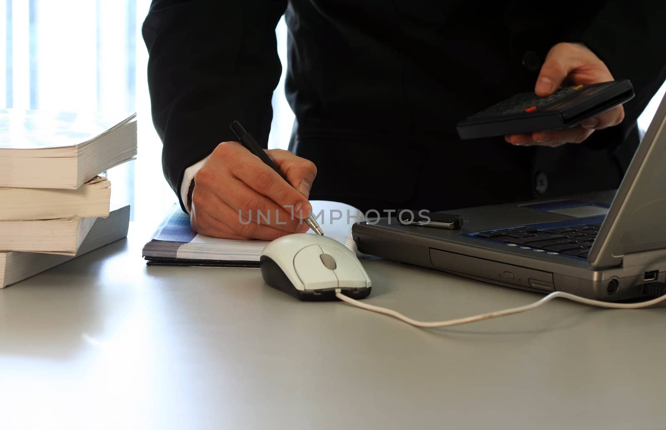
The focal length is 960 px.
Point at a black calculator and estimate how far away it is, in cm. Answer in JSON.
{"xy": [545, 110], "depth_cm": 99.0}
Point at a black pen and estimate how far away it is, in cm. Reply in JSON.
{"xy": [267, 161], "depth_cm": 93.3}
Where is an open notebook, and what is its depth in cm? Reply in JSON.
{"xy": [230, 250], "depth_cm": 88.7}
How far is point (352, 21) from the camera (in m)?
1.199
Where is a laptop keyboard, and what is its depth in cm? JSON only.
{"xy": [549, 239], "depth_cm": 83.6}
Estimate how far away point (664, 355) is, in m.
0.683
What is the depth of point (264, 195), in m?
0.913
